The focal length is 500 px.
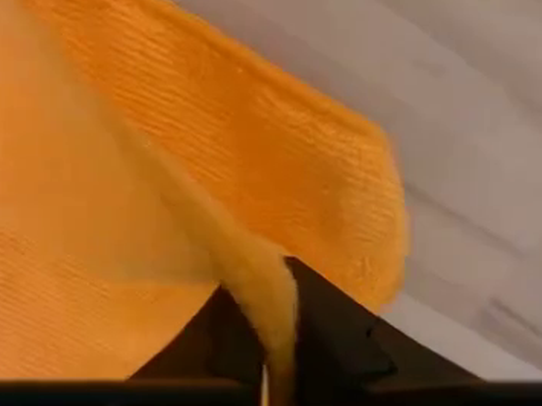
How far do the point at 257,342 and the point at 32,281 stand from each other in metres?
0.100

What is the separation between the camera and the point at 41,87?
4.99 inches

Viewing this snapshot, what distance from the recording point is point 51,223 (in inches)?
5.43

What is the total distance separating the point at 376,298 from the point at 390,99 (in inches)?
2.22

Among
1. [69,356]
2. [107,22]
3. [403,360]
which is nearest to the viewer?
[403,360]

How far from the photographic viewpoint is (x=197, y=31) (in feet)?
0.402

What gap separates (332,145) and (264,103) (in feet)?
0.068

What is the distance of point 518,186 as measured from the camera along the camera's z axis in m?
0.142

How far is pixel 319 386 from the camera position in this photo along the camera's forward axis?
2.90 inches

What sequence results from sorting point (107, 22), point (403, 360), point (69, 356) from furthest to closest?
1. point (69, 356)
2. point (107, 22)
3. point (403, 360)

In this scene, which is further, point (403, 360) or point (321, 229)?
point (321, 229)

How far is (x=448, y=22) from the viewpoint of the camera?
0.419 feet

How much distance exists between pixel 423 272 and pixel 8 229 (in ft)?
0.400

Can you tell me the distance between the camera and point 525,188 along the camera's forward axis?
0.467 ft

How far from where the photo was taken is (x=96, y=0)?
11.9 centimetres

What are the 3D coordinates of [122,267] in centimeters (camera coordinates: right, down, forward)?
(-4.4, 1.9, 14.2)

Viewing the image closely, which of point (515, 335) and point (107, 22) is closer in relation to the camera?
point (107, 22)

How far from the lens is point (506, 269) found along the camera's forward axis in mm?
150

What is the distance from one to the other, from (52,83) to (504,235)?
0.435ft

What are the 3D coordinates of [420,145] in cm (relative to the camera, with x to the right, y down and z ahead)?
(4.0, -1.6, 13.7)

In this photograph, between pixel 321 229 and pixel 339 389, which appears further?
pixel 321 229

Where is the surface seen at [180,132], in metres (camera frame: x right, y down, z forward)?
(-0.024, -0.019, 0.130)

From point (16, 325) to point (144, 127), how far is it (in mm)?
74
